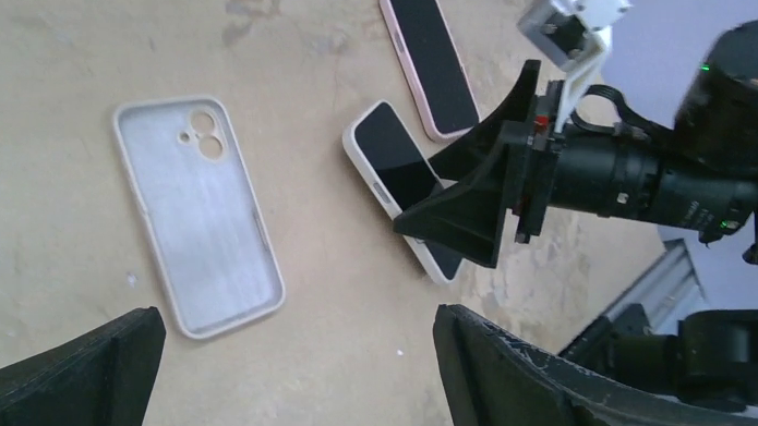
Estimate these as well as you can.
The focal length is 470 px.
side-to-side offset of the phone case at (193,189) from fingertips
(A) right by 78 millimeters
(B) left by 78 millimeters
B

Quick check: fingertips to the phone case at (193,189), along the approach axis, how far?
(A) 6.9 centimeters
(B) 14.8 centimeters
B

